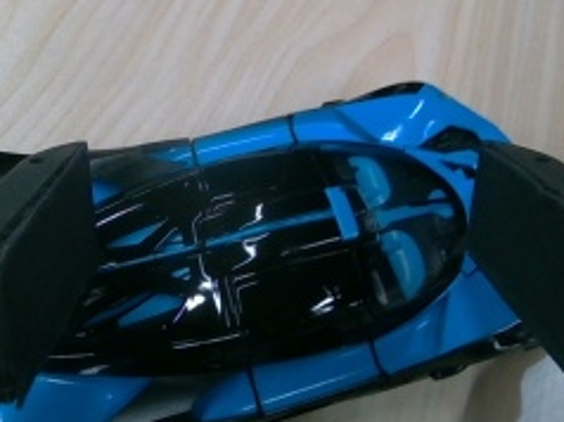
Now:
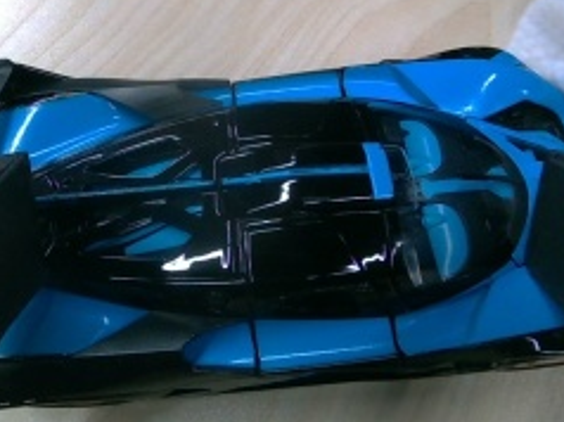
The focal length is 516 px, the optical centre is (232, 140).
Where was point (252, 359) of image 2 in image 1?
[254, 404]
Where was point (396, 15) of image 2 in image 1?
[331, 50]
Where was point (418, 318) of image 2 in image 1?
[393, 339]
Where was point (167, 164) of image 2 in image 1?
[146, 232]
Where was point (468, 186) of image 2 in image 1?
[415, 211]
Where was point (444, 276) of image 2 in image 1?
[408, 296]
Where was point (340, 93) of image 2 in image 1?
[292, 139]
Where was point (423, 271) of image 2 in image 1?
[388, 295]
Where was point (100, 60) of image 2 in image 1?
[53, 119]
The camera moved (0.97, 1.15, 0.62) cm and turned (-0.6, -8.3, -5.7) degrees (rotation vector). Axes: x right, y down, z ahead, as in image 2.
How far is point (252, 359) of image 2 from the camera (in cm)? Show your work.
Match in image 1: (254, 404)
Lens distortion: small
Corrected for the turn = (254, 404) rotated by (0.6, 8.3, 5.7) degrees = (303, 405)
Parallax in x = 303 − 252 = 51 px
Pixels from centre = 303 − 232 = 71 px
Depth = (focal length × move right − pixels from centre × move ahead) / parallax = (516 × 0.97 − 71 × 0.62) / 51 = (500.52 − 44.02) / 51 = 456.5 / 51 = 9.0 cm
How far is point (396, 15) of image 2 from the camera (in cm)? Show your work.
Match in image 1: (331, 50)
Lens distortion: small
Corrected for the turn = (331, 50) rotated by (0.6, 8.3, 5.7) degrees = (421, 55)
Parallax in y = 55 − 15 = 40 px
Pixels from centre = 55 − 140 = -85 px
Depth = (focal length × move down − pixels from centre × move ahead) / parallax = (516 × 1.15 − (-85) × 0.62) / 40 = (593.4 − (-52.7)) / 40 = 646.1 / 40 = 16.2 cm
